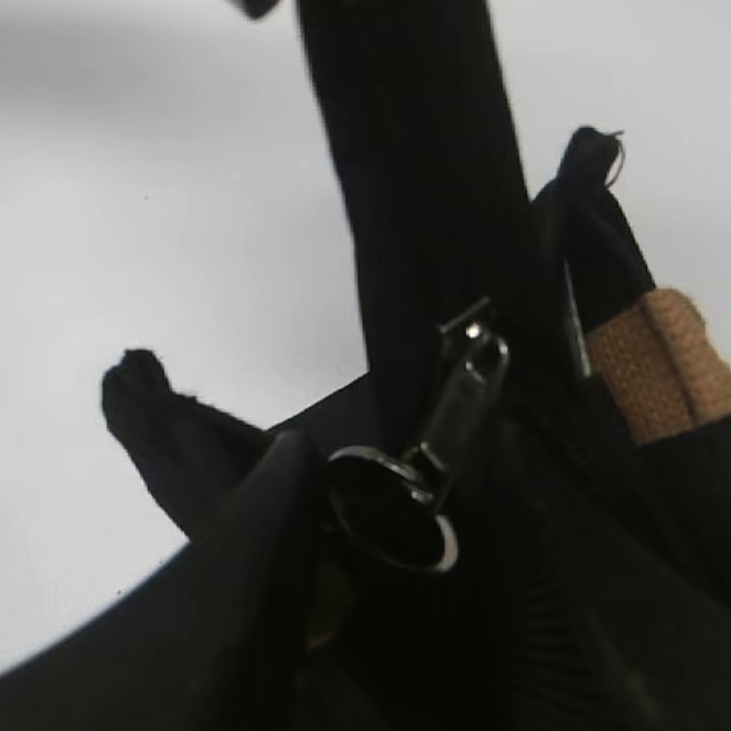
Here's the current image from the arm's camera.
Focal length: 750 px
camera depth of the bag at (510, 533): 100 millimeters
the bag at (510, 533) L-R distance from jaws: right: 14 millimeters
